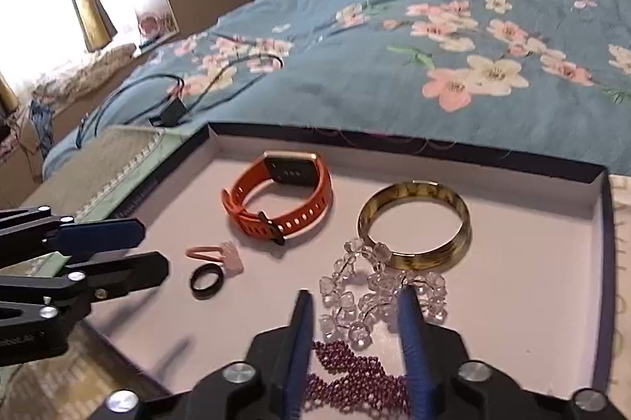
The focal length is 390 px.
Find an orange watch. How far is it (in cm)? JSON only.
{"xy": [280, 166], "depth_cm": 25.5}
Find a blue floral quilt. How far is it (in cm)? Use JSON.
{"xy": [521, 38], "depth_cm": 59.2}
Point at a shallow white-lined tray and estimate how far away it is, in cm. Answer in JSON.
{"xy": [532, 283], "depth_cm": 17.4}
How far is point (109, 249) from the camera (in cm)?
18.9
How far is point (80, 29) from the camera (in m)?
1.837
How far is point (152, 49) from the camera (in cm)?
201.1
